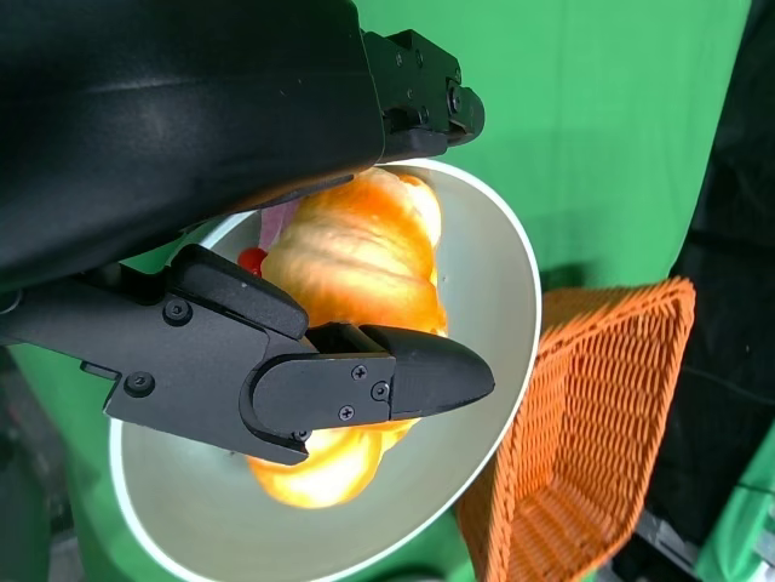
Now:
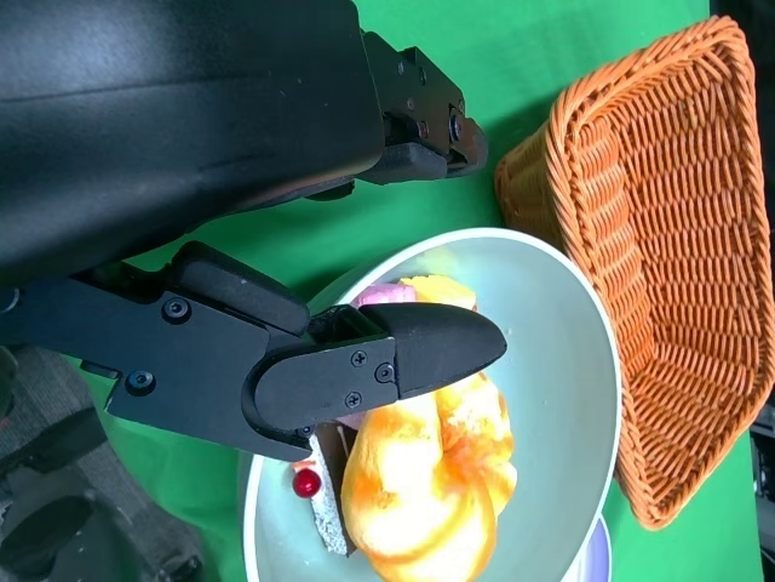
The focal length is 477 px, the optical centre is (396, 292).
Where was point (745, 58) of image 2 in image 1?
[689, 311]
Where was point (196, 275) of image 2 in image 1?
on the gripper
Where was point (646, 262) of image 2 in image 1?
[566, 413]
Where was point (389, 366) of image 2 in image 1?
moved
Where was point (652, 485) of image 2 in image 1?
out of view
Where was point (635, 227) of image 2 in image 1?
[567, 385]
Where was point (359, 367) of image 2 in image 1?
moved
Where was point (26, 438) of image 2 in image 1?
out of view
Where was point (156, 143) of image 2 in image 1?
on the gripper
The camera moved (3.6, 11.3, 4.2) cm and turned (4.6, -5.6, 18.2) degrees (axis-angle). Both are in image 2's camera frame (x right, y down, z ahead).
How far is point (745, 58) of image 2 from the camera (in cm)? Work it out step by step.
Same point in image 1: (689, 311)
Lens distortion: small
Corrected for the turn = (689, 311) rotated by (-4.6, 5.6, -18.2) degrees = (753, 245)
Shift in y = 245 − 58 = 187 px
Pixels from centre = 245 − 292 = -47 px
Depth = (focal length × move down − pixels from centre × move ahead) / shift = (477 × 11.3 − (-47) × 4.2) / 187 = (5390.1 − (-197.4)) / 187 = 5587.5 / 187 = 29.9 cm
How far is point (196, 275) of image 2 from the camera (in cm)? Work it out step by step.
Same point in image 1: it moves with the camera, so can't triangulate
Estimated depth ≈ 9.7 cm
